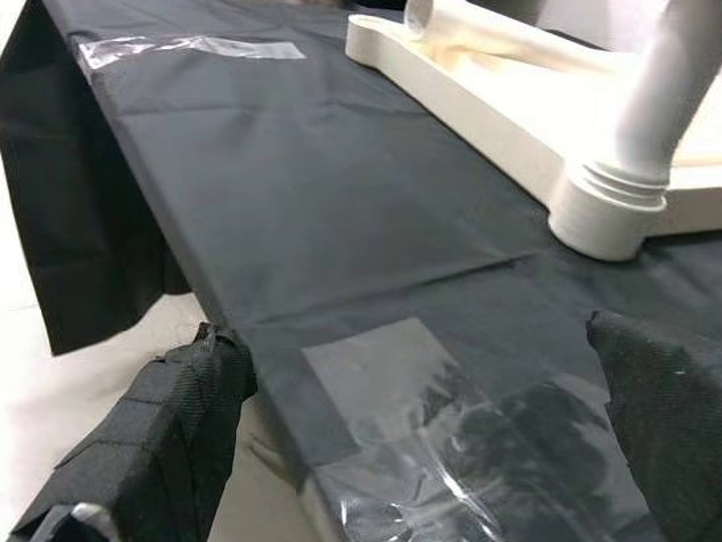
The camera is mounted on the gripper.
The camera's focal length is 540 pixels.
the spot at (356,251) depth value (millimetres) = 245
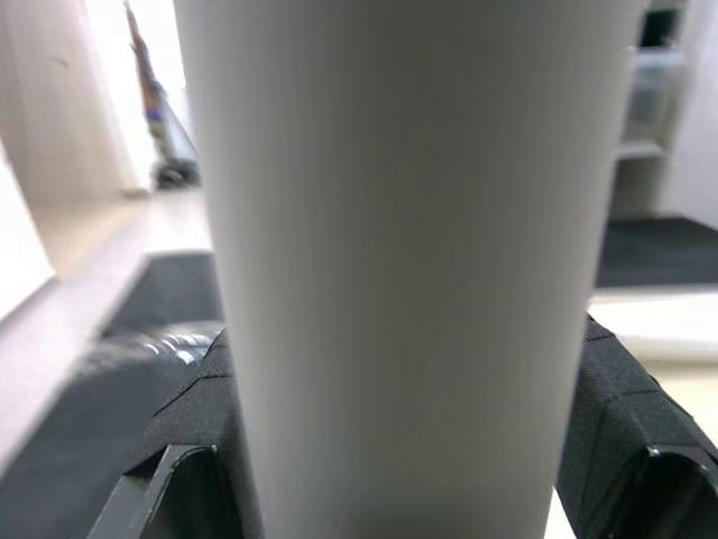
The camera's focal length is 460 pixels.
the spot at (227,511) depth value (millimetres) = 62
